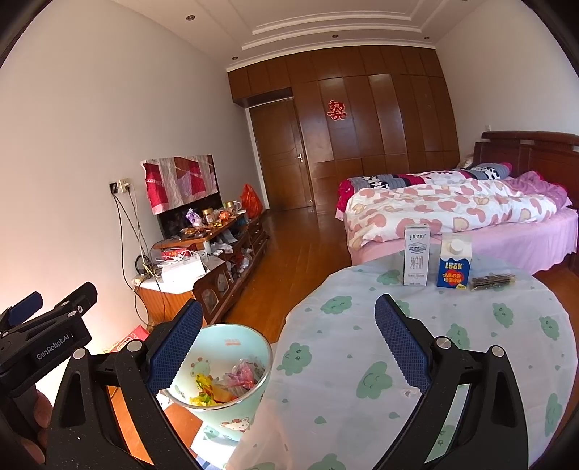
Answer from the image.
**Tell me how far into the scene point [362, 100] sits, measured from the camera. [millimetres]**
Roughly 2859 millimetres.

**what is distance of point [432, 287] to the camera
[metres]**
Looks like 0.397 metres.

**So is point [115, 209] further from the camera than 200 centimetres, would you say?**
No

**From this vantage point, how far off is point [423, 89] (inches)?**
That's 100.8 inches.

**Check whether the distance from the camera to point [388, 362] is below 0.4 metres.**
Yes

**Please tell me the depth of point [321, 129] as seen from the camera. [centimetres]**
Looks like 315.9 centimetres.

